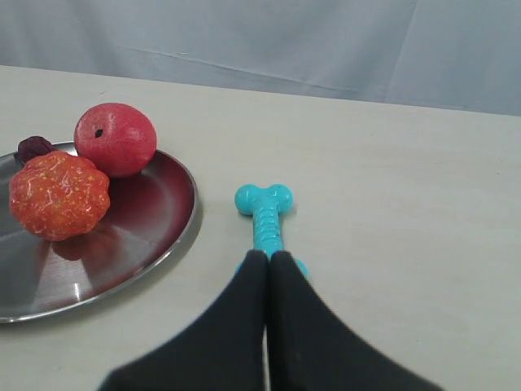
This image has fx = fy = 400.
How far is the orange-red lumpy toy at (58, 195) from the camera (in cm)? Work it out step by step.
True size ≈ 8.1 cm
Opposite edges: (26, 164), (93, 228)
Size in pixels = √((93 − 26)² + (228 − 164)²) = 93 px
Distance = focal length × true size / size in pixels = 400 × 8.1 / 93 = 34.8 cm
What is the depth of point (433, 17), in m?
0.852
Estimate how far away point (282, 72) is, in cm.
101.5
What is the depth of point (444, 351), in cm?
30.3
